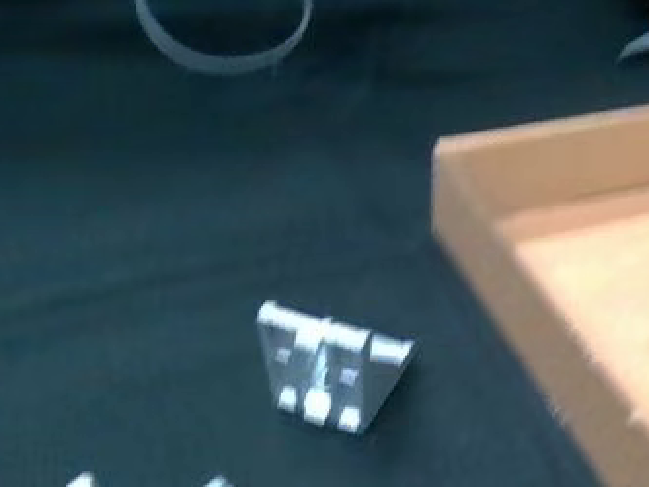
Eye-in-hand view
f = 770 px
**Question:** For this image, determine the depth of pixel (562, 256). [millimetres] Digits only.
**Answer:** 312

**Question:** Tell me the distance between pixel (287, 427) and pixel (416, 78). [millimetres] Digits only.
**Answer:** 264

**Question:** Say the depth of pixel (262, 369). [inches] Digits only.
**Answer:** 10.7

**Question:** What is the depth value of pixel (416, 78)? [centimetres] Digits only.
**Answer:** 45.4

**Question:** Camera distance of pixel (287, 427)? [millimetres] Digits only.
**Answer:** 251

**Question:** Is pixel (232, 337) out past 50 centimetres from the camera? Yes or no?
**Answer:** no

